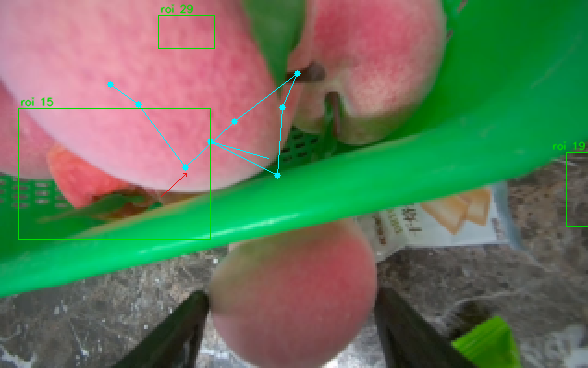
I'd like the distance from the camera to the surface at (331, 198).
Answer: approx. 1.9 in
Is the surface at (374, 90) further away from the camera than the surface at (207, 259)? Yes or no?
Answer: no
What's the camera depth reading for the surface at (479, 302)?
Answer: approx. 4.5 in
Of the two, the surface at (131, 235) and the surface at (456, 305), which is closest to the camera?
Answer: the surface at (131, 235)
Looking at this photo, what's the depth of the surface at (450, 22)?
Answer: approx. 3.6 in
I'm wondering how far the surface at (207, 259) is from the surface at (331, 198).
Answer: approx. 6.0 in
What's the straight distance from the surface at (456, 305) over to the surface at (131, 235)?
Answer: approx. 6.4 in
